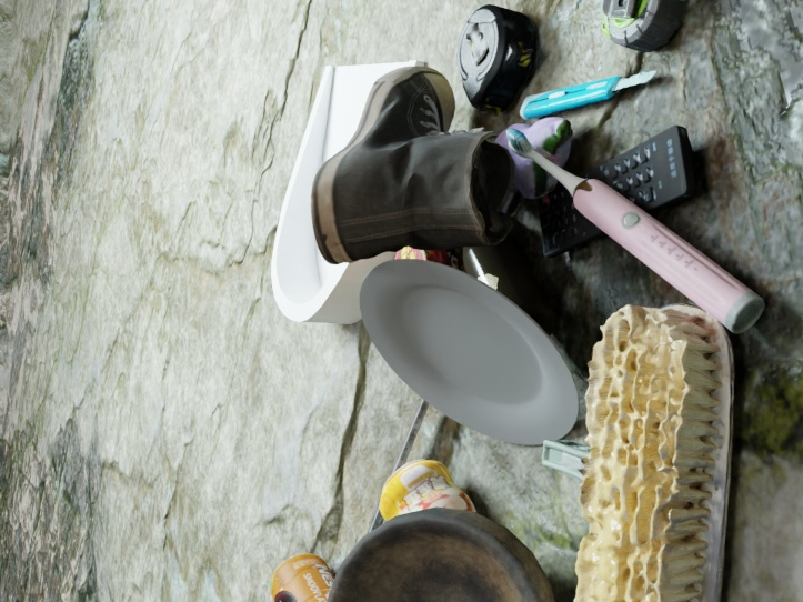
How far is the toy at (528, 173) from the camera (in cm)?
74.9
